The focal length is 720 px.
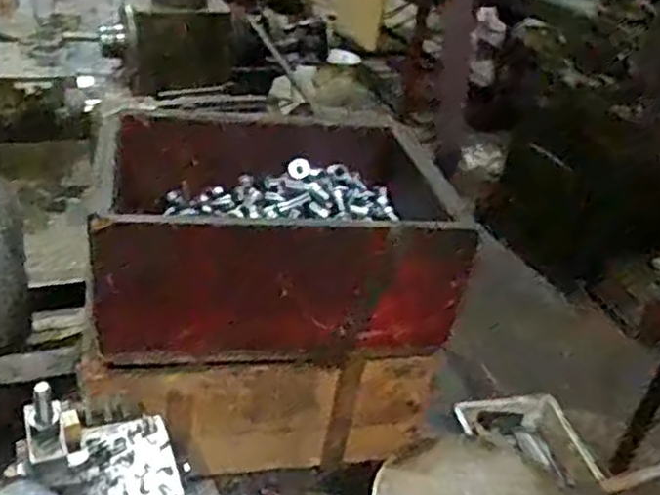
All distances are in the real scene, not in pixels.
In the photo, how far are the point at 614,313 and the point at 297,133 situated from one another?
1706 millimetres

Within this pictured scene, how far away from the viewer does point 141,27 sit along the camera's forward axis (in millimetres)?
1254

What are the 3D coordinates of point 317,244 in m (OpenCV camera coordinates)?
(-0.012, -0.003, 0.648)

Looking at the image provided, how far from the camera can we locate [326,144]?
0.838 meters

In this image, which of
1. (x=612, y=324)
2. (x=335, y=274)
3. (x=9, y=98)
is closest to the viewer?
(x=335, y=274)

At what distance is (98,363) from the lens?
2.140 ft

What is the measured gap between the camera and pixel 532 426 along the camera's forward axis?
880 mm

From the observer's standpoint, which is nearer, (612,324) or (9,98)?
(9,98)

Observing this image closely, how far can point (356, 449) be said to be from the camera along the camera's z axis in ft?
2.616

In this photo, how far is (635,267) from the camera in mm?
2083

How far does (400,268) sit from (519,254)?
78.34 inches

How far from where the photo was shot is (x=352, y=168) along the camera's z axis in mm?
844

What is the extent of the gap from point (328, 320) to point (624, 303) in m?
1.762

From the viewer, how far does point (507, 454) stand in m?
0.679

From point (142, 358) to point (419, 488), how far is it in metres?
0.276

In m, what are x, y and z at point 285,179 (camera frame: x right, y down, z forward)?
(-0.052, -0.079, 0.824)

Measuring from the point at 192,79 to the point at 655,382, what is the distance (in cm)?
123.9

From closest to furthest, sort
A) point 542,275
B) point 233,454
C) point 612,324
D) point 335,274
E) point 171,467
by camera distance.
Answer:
1. point 171,467
2. point 335,274
3. point 233,454
4. point 612,324
5. point 542,275

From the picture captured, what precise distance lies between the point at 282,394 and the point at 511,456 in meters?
0.224

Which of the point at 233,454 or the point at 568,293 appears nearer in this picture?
the point at 233,454

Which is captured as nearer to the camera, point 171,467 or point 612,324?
point 171,467

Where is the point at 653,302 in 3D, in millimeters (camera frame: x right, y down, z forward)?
(897, 152, 2080)

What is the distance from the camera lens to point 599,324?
2.280m
